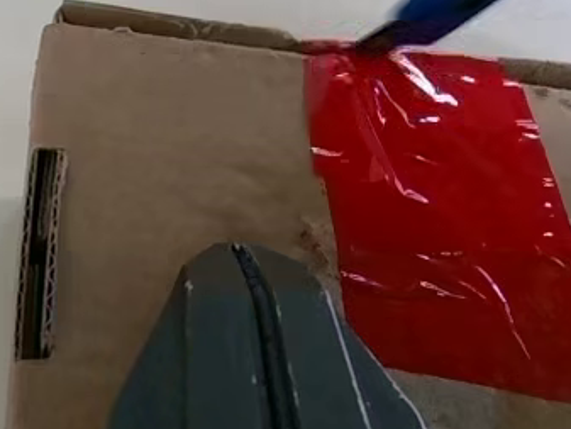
farther from camera (the spot at pixel (234,378) vs the spot at pixel (380,304)):
the spot at pixel (380,304)
farther from camera (the spot at pixel (437,90) vs the spot at pixel (409,387)):
the spot at pixel (437,90)
farther from camera (the spot at pixel (246,311) vs the spot at pixel (124,124)):
the spot at pixel (124,124)
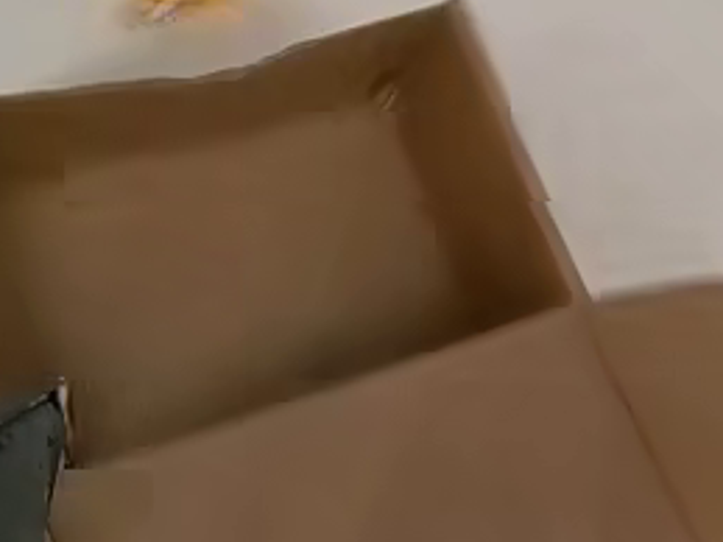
farther from camera (the spot at pixel (559,487) vs the spot at pixel (537,227)):
the spot at pixel (537,227)
farther from camera (the spot at pixel (372,487) vs the spot at pixel (632,308)):
the spot at pixel (632,308)
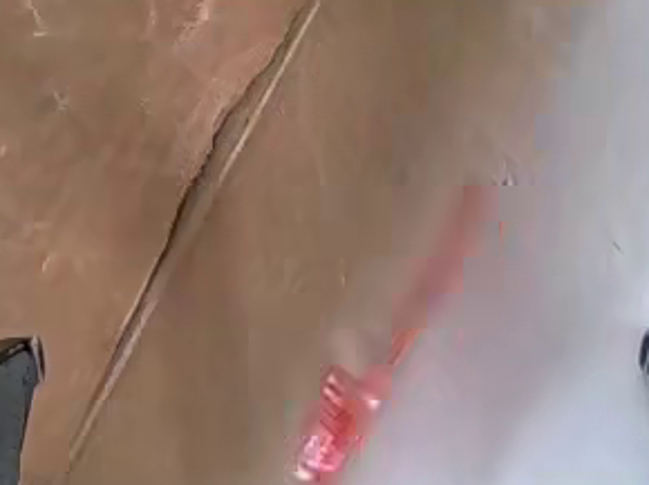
farther from camera (the spot at pixel (151,298) vs the spot at pixel (634,374)):
the spot at pixel (151,298)
